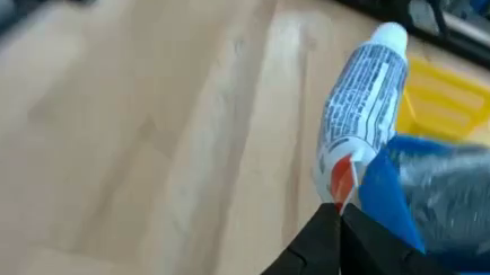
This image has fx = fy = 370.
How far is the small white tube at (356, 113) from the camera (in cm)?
12.7
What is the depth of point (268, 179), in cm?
27.2
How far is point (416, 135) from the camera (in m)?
0.305
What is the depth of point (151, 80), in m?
0.291
